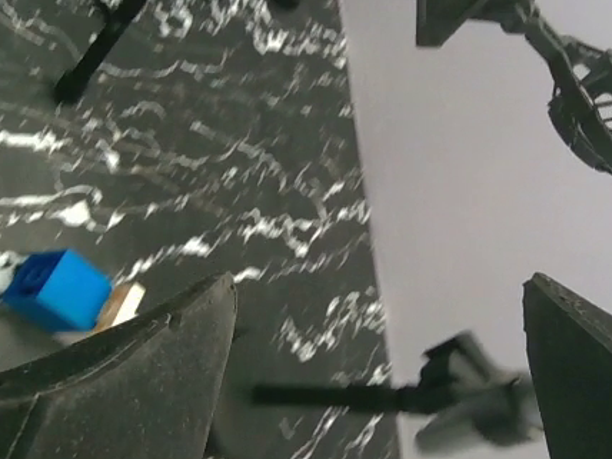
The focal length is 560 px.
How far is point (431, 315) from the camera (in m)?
0.761
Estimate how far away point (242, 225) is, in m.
0.510
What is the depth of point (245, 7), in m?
0.547
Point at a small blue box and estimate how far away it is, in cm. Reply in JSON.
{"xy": [57, 290], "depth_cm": 30.3}
